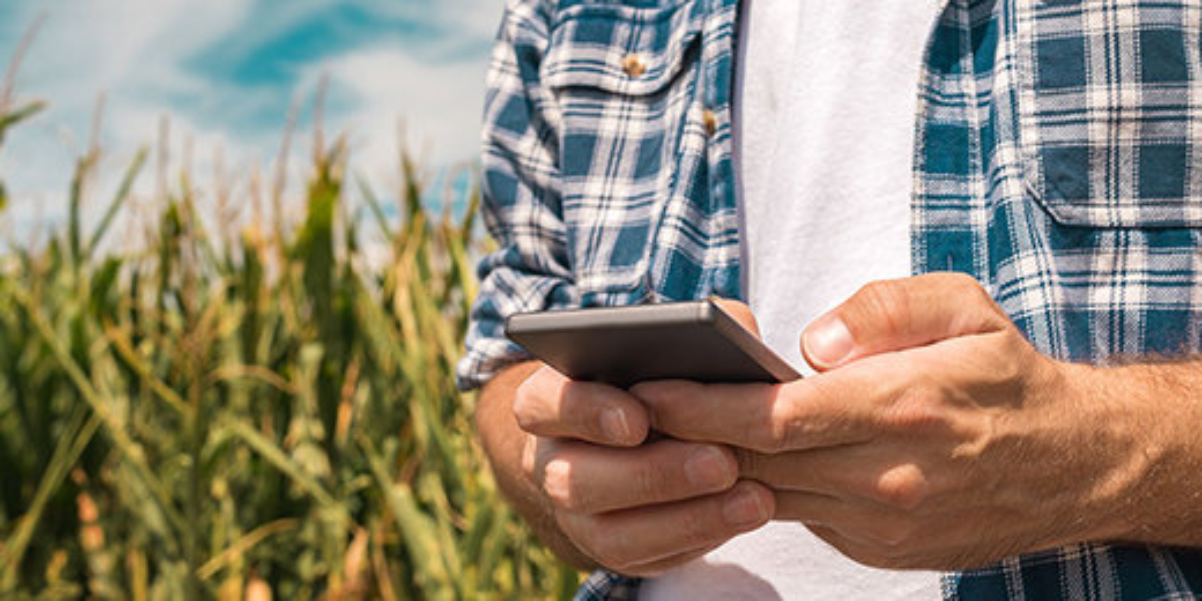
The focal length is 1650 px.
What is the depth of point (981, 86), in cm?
77.6
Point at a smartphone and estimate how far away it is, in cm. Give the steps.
Location: (648, 345)
Edge pixels: (507, 334), (798, 375)
Size in the image = sqrt((798 - 507)^2 + (375 - 334)^2) = 294 px
True size ≈ 10.3 cm
Depth = focal length * true size / size in the image = 1650 * 10.3 / 294 = 57.8 cm
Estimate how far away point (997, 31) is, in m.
0.773
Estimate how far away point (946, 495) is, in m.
0.614
